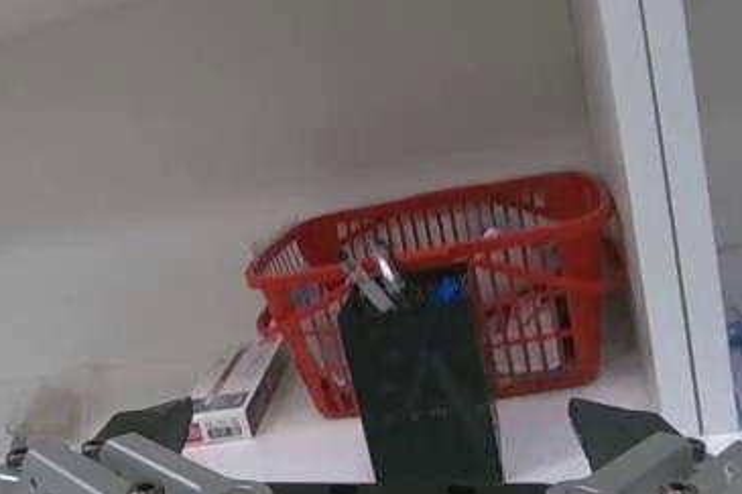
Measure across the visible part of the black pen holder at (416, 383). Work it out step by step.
True size ≈ 6.8 cm
Edge pixels: (357, 394), (483, 372)
Apparent size = sqrt((483 - 357)^2 + (394 - 372)^2) = 128 px
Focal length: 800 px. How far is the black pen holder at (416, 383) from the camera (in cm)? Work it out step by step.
Depth = focal length * true size / apparent size = 800 * 6.8 / 128 = 42.5 cm
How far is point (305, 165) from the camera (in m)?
0.682
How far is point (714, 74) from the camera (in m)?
0.596
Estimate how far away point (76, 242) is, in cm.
75.2
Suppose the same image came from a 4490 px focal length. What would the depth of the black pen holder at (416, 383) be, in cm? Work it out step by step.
Depth = focal length * true size / apparent size = 4490 * 6.8 / 128 = 238.5 cm
